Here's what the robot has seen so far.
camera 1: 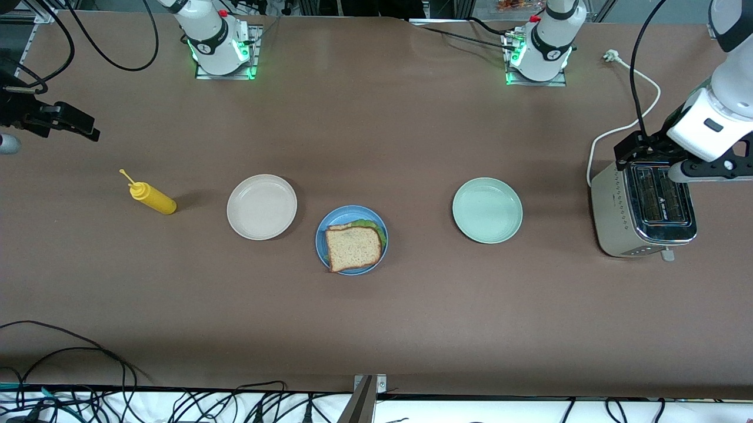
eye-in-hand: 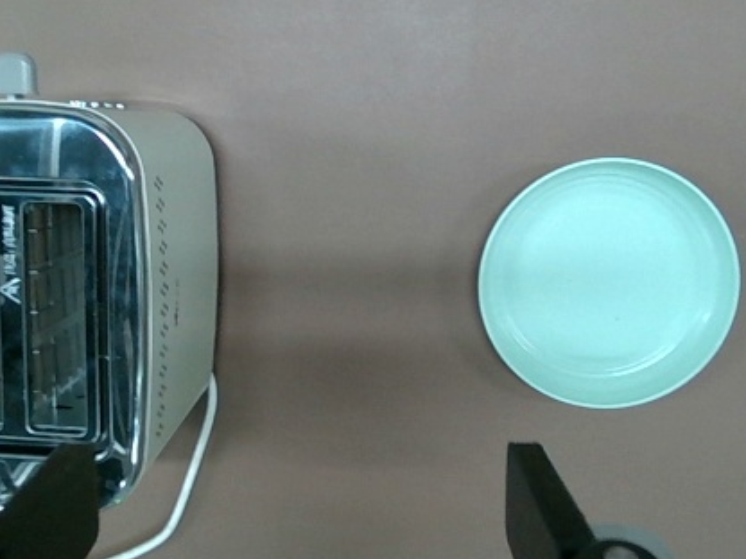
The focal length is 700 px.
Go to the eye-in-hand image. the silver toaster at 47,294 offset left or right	Left by 172 millimeters.
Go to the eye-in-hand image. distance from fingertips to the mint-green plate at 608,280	447 millimeters.
